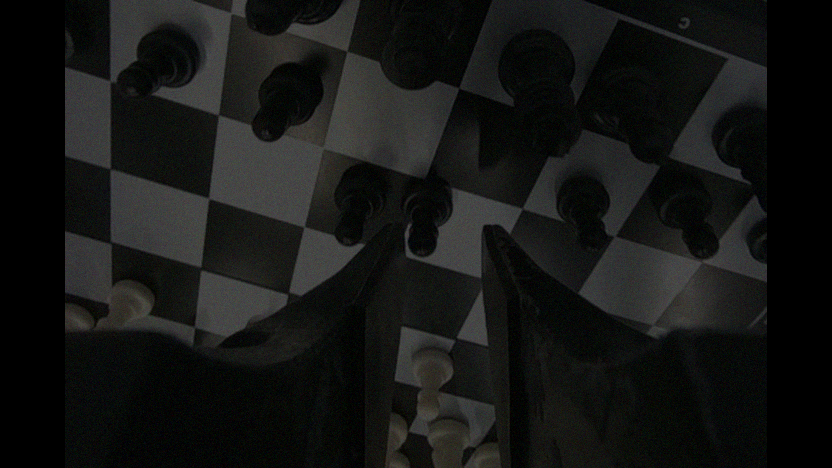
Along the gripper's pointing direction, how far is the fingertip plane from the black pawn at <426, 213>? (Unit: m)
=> 0.014
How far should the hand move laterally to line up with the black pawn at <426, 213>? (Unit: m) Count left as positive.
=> +0.004
